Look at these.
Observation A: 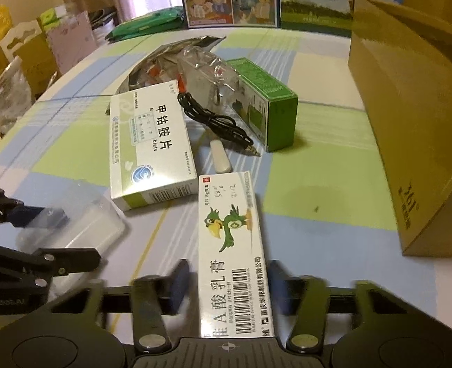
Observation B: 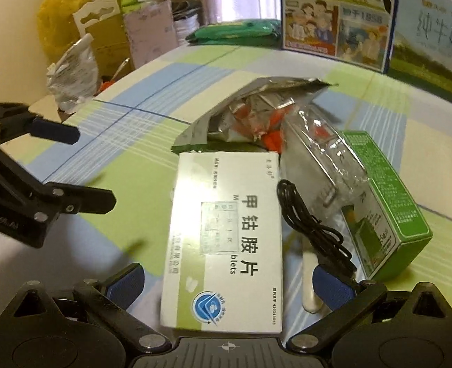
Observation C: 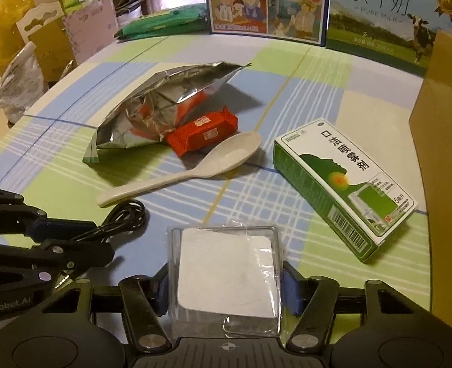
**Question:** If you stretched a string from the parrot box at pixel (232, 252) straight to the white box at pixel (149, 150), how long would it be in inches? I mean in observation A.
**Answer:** 4.6 inches

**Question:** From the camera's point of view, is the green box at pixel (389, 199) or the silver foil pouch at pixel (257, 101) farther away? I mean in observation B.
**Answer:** the silver foil pouch

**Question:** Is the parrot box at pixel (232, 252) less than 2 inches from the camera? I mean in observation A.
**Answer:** nope

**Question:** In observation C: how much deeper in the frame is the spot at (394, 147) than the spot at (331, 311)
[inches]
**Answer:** 6.4 inches

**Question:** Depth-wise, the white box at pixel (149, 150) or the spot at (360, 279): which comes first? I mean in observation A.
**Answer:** the spot at (360, 279)

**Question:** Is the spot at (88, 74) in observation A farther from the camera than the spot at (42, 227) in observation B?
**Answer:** yep

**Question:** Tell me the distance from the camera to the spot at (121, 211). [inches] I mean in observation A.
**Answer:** 8.1 inches

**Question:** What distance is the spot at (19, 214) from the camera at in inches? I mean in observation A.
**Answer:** 6.4 inches

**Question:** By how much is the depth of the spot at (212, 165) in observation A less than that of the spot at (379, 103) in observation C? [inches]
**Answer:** 1.7 inches

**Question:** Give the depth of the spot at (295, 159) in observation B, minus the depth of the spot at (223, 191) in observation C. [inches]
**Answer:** -1.2 inches

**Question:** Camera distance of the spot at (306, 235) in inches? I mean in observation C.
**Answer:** 7.1 inches

